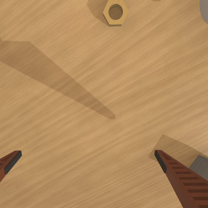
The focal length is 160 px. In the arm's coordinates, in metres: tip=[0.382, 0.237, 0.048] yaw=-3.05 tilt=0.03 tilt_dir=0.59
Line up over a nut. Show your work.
Nut: pixel (118, 5)
Spot straight below the gripper: (91, 136)
Gap right in the image ≈ 0.021 m
Gap up in the image ≈ 0.109 m
Image right, in the arm's axes = (cos(yaw), sin(yaw)) = (cos(-3.05), sin(-3.05)) = (-0.996, -0.091)
Image up, in the arm's axes = (-sin(yaw), cos(yaw)) = (0.091, -0.996)
Move = gap right × image right + gap up × image up = 0.021 × (-0.996, -0.091) + 0.109 × (0.091, -0.996) = (-0.011, -0.110) m
Goal = tip + move = (0.382, 0.237) + (-0.011, -0.110) = (0.371, 0.127) m
Length of the move = √((-0.011)² + (-0.110)²) = 0.111 m
Lined up before moving (within 0.02 m)? 0.111 ≥ 0.02, so no
